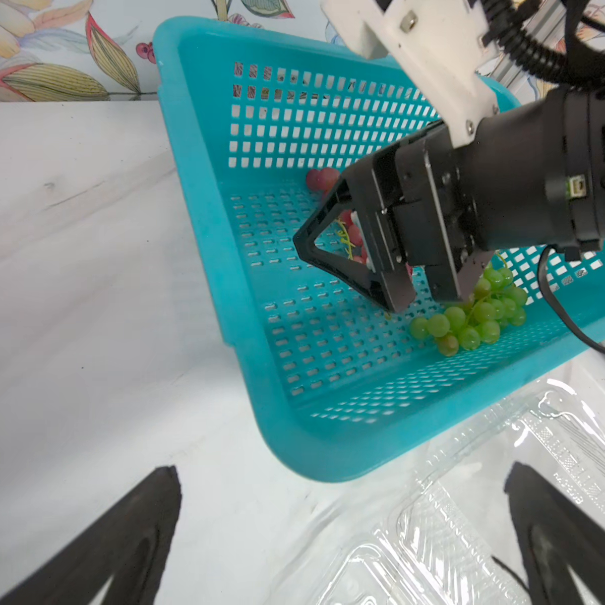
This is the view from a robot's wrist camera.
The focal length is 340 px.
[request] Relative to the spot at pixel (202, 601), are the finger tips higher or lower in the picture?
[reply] The finger tips are higher in the picture.
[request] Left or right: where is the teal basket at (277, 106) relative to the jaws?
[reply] The teal basket at (277, 106)? left.
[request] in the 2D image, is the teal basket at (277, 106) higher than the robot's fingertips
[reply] Yes.
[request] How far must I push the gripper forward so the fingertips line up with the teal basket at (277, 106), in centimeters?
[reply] The teal basket at (277, 106): 23.7 cm.
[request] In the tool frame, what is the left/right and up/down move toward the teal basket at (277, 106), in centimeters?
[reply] Move the gripper 5.3 cm to the left and 9.2 cm up.
